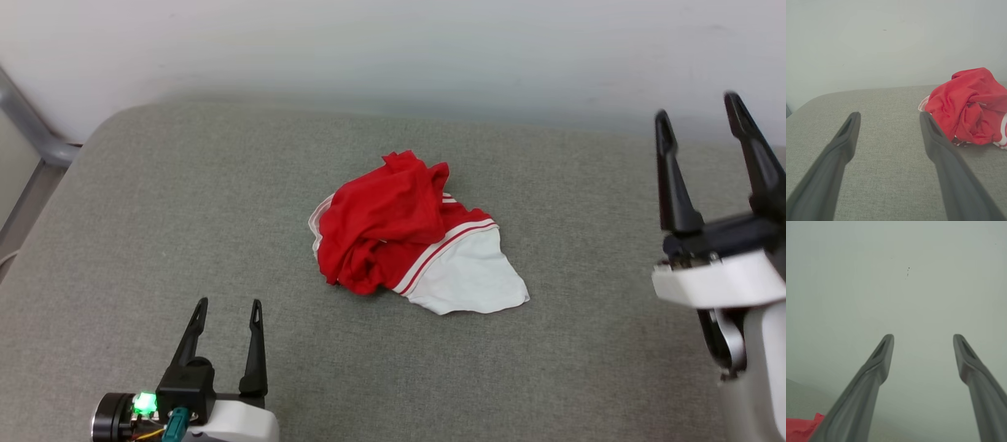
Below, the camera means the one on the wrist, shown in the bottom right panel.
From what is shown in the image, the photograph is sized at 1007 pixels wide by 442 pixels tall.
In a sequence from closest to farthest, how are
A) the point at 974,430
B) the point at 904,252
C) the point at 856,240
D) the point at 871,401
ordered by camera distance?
the point at 871,401 < the point at 974,430 < the point at 904,252 < the point at 856,240

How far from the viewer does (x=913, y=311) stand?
0.597 m

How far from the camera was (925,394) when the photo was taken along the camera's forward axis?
1.878 ft

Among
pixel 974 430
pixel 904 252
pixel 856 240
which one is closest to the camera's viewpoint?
pixel 974 430

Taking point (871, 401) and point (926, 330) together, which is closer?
point (871, 401)

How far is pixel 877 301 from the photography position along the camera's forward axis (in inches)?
26.32

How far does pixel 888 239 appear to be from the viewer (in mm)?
645

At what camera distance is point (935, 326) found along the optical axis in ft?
1.827

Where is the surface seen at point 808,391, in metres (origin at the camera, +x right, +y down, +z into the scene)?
(-0.314, 0.214, 0.586)

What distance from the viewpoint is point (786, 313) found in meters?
0.922

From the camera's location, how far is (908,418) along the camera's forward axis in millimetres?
603

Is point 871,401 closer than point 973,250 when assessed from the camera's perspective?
Yes

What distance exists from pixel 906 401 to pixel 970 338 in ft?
1.174

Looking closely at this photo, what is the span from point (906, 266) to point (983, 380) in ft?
2.029

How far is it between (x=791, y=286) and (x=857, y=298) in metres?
0.455

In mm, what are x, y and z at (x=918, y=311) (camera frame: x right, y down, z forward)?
(87, -78, 588)

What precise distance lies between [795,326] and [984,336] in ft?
3.102

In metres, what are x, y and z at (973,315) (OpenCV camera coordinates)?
(0.276, -0.058, 0.496)

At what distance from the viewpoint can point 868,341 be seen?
2.254 ft

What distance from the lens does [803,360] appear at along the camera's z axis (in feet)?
2.839

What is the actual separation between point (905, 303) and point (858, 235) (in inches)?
15.83

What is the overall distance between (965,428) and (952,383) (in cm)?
16.8

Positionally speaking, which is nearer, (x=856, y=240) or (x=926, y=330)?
(x=926, y=330)
